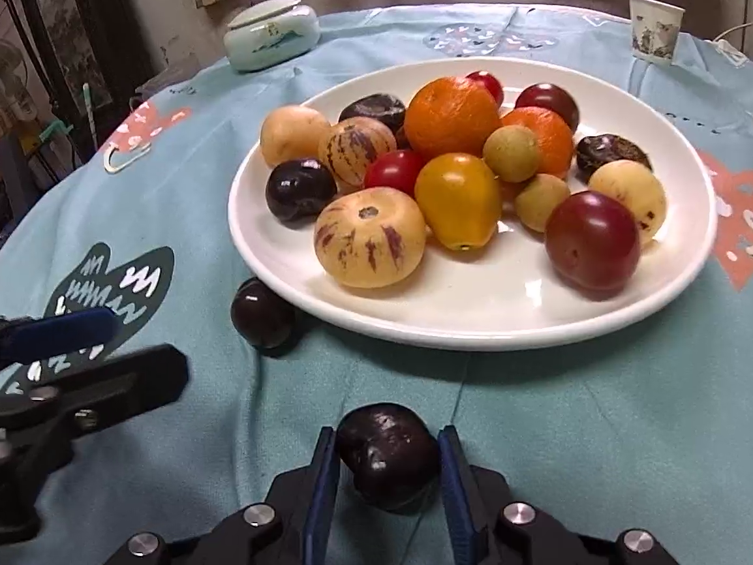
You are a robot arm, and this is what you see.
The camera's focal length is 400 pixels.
Which one is deeper in the image, the white plate at x=499, y=298 or the paper cup at x=648, y=47? -> The paper cup
What would you say the width of the dark plum at x=387, y=445 is? Measure in millimetres. -> 26 mm
Give me the range from the camera to the tan fruit at x=368, y=239. Measure in millimetres. -> 144 mm
